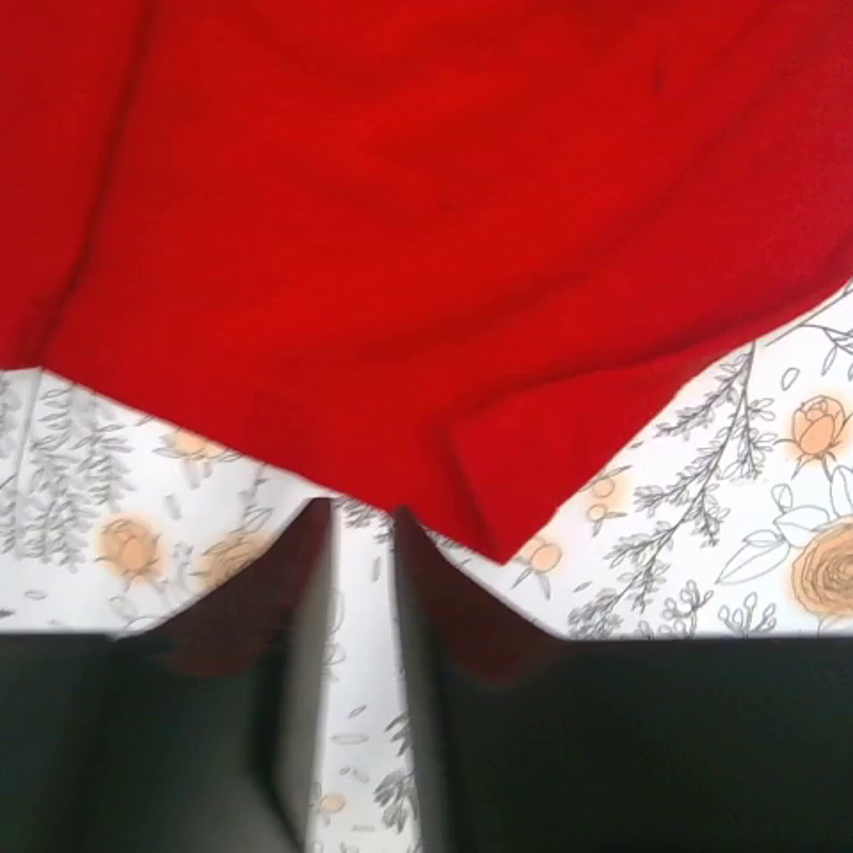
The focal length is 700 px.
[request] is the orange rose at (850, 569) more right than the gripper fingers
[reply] yes
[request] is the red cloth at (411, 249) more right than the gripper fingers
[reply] yes
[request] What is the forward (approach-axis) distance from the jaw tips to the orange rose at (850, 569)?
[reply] About 0.032 metres.
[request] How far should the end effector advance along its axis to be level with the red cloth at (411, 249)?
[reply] I'd say 0.080 metres.
